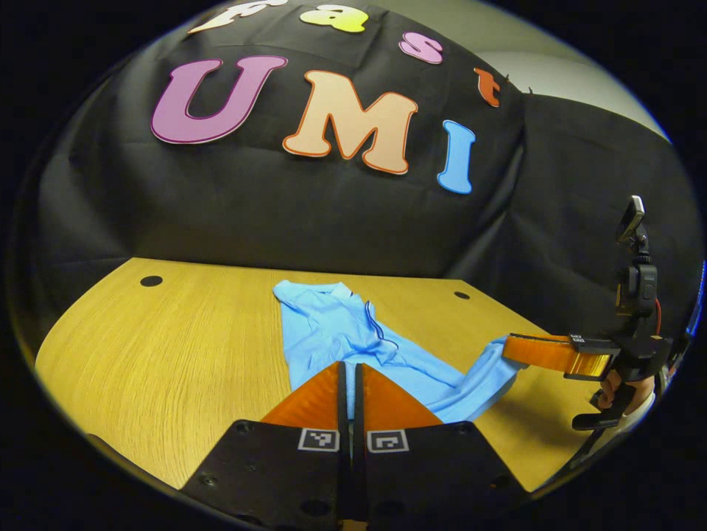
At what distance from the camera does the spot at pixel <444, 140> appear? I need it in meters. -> ~0.594 m
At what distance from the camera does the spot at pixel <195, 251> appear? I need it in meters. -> ~0.518 m
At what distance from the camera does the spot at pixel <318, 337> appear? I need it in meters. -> ~0.323 m
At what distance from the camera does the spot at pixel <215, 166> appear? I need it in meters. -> ~0.437 m
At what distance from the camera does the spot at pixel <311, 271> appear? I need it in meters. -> ~0.648 m
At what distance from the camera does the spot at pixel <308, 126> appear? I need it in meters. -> ~0.469 m
